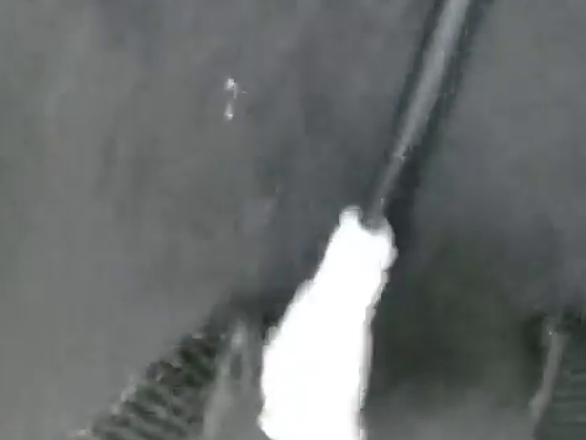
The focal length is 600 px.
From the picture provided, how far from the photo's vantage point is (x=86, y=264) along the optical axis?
0.381 ft

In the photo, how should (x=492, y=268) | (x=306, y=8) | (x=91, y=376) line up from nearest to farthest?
(x=306, y=8), (x=492, y=268), (x=91, y=376)

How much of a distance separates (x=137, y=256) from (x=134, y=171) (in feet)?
0.061

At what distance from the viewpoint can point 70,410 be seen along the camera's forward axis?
142 mm

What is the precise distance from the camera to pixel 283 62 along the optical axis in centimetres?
9.0

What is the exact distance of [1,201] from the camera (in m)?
0.110

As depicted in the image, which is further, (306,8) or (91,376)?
(91,376)

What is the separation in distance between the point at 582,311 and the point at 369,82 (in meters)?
0.061

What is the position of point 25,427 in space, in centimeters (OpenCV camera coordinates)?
(-6.5, 5.1, 14.7)

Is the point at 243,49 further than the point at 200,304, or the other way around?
the point at 200,304

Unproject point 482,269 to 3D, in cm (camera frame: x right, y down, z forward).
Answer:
(3.5, 0.9, 10.8)

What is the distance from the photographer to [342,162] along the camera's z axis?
0.098 metres

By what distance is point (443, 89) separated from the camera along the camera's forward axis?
0.090m

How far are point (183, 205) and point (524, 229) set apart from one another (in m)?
0.060

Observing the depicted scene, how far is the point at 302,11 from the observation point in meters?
0.086

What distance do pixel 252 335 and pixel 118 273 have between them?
2.9 centimetres

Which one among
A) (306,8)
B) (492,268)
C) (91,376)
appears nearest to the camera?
(306,8)

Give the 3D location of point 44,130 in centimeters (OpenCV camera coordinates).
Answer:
(-4.1, -1.5, 10.1)

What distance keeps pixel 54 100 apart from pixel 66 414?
0.080m

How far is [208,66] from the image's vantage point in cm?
9.2

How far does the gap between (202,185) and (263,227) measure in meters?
0.013

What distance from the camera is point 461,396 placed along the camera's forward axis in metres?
0.127

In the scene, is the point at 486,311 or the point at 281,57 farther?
the point at 486,311
